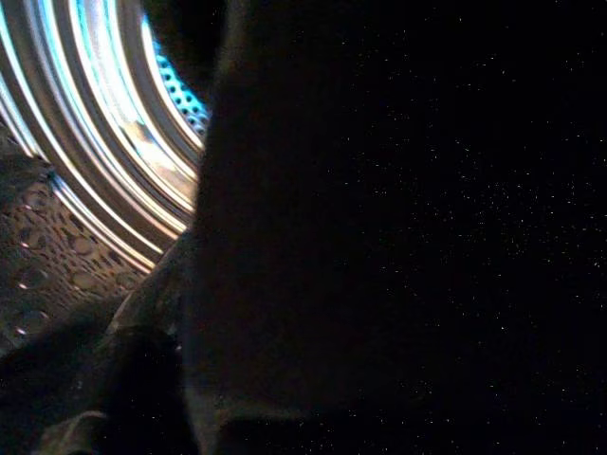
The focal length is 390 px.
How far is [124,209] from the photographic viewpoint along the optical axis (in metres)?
0.41

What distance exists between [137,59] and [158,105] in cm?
4.8

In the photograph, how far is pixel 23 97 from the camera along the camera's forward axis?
37.5 cm

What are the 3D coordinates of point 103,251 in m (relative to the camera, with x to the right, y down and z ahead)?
(-0.231, 0.032, 0.443)

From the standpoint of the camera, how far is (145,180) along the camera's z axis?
0.42 m

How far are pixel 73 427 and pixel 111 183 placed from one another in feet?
1.28

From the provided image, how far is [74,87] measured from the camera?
1.259 ft

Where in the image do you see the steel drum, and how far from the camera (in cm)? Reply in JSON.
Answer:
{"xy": [85, 162], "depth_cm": 40.1}

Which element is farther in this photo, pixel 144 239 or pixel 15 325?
pixel 144 239

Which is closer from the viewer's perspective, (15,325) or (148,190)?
(15,325)

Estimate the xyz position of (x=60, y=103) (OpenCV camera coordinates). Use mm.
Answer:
(-245, -121, 385)

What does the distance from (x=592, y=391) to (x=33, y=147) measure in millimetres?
465

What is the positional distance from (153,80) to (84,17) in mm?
80

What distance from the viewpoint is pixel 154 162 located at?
421 millimetres

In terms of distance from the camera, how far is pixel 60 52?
37.3 centimetres

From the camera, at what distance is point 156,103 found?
1.348 ft

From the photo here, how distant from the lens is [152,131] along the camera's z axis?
1.361 ft
